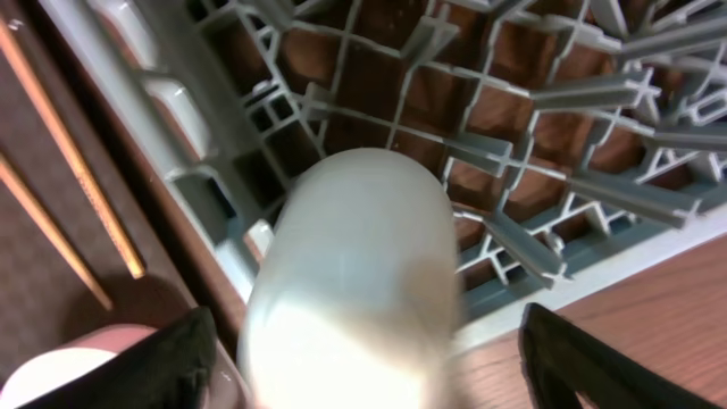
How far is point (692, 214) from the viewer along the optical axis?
0.445 ft

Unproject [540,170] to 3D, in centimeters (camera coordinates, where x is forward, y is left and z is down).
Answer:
(21.3, -10.5, -1.9)

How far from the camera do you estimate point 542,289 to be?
0.708 ft

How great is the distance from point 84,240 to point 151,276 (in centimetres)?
4.9

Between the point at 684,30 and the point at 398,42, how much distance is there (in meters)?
0.133

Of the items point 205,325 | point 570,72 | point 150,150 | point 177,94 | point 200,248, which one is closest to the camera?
point 205,325

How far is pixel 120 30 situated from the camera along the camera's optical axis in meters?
0.148

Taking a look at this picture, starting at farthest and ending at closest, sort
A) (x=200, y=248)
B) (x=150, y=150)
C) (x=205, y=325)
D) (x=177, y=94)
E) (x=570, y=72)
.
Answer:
1. (x=200, y=248)
2. (x=570, y=72)
3. (x=177, y=94)
4. (x=150, y=150)
5. (x=205, y=325)

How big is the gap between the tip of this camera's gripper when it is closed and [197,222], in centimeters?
7.6

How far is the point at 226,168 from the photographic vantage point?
6.25 inches

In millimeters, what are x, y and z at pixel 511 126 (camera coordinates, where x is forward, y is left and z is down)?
(218, -90, -45)

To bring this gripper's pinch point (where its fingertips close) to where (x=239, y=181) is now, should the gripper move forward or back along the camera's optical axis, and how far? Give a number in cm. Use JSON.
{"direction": "forward", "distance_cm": 7.1}

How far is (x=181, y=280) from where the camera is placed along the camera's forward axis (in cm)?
24.5

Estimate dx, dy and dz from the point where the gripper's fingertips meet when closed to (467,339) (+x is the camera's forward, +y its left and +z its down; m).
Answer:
(0.133, -0.067, 0.050)

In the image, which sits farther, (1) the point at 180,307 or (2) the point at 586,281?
(1) the point at 180,307

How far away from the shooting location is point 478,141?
171 millimetres

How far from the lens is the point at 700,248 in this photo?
24.0 centimetres

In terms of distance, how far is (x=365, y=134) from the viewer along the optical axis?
217 mm

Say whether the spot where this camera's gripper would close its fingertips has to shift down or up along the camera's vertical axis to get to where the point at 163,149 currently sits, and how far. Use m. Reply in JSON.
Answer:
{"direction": "up", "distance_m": 0.054}

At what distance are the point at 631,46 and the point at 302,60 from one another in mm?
175

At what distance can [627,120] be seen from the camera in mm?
204

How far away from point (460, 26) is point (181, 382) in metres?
0.208

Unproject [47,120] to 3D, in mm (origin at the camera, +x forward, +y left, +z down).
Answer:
(221, 190, -50)

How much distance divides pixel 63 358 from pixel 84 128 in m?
0.137

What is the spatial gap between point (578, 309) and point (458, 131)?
154mm

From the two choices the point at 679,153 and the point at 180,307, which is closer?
the point at 679,153

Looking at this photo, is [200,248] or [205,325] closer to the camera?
[205,325]
